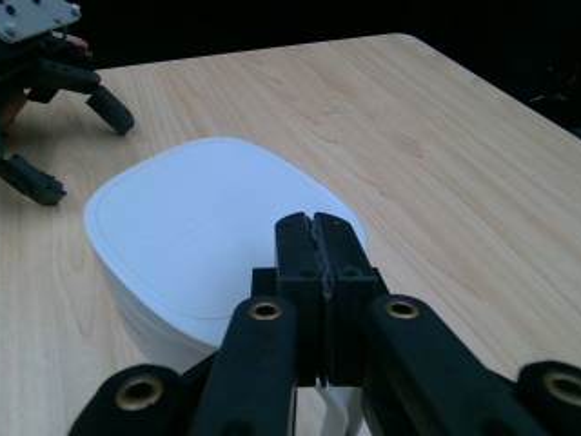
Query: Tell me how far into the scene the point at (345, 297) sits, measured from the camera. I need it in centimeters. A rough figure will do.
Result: 8 centimeters
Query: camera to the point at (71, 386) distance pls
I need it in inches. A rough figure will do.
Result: 8 inches
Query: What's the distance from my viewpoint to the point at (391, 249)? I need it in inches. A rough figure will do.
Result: 11 inches
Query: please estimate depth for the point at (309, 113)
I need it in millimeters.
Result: 397 millimeters
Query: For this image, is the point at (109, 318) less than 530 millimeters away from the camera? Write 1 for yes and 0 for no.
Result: 1
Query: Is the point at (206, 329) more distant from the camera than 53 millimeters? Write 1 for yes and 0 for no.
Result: 1
